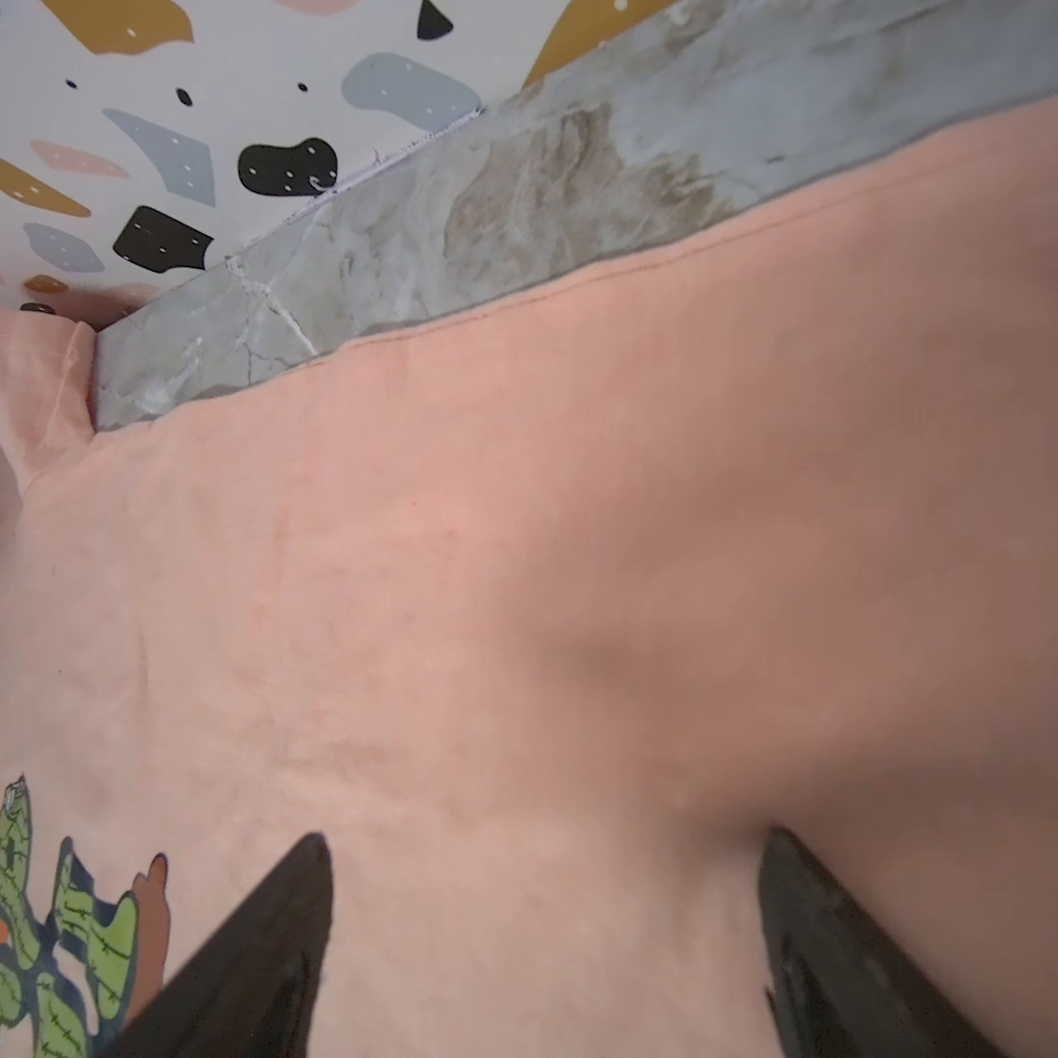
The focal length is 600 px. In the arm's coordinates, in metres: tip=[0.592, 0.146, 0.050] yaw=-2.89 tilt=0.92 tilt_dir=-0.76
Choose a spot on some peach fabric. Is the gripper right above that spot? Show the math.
Peach fabric: pixel (879, 523)
Spot straight below the gripper: (612, 834)
Gap right in the image ≈ 0.053 m
Gap up in the image ≈ 0.048 m
Image right, in the arm's axes = (cos(yaw), sin(yaw)) = (cos(-2.89), sin(-2.89)) = (-0.969, -0.249)
Image up, in the arm's axes = (-sin(yaw), cos(yaw)) = (0.249, -0.969)
Move = gap right × image right + gap up × image up = 0.053 × (-0.969, -0.249) + 0.048 × (0.249, -0.969) = (-0.039, -0.060) m
New position = tip + move = (0.592, 0.146) + (-0.039, -0.060) = (0.553, 0.086) m
Distance to move = √((-0.039)² + (-0.060)²) = 0.072 m
Lined up (within 0.02 m)? 0.072 ≥ 0.02, so no
